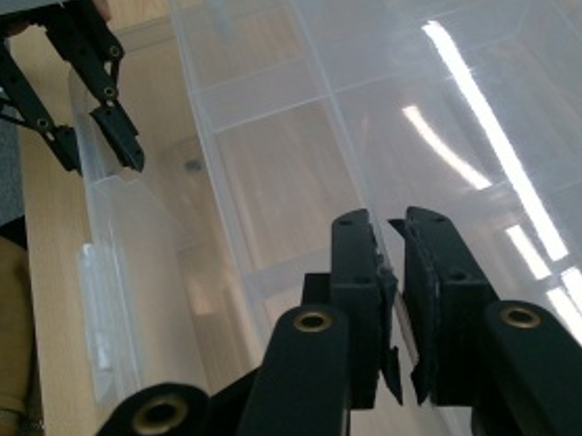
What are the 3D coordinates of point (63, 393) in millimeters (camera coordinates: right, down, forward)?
(-141, 110, 304)

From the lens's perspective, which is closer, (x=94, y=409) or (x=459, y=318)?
(x=459, y=318)

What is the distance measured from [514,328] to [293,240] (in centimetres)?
25.8

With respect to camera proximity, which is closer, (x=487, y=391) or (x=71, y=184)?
(x=487, y=391)

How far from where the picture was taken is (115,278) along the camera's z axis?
23.0cm

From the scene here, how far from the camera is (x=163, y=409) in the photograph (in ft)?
0.193

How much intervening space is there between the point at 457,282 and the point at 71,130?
246 millimetres

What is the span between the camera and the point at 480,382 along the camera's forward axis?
7.1 centimetres

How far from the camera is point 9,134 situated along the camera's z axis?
1.224 meters

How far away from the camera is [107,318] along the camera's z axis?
0.213 meters

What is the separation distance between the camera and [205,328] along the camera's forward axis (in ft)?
1.006

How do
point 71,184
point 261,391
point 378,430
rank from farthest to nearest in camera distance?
point 71,184 > point 378,430 > point 261,391

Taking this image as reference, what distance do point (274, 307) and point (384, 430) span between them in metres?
0.101

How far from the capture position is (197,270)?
32.6cm

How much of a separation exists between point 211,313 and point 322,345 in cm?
25.7

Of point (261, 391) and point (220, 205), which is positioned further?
point (220, 205)

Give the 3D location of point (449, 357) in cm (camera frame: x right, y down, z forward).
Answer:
(2.7, 2.4, 7.5)

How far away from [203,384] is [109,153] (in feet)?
0.492

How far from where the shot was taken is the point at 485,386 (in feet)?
0.226

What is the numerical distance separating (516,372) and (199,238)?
0.296 metres

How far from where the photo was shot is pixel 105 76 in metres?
0.269

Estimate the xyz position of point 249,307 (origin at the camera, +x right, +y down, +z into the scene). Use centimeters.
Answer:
(-2.6, 5.8, 30.0)

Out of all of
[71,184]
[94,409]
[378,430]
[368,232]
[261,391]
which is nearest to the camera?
[261,391]
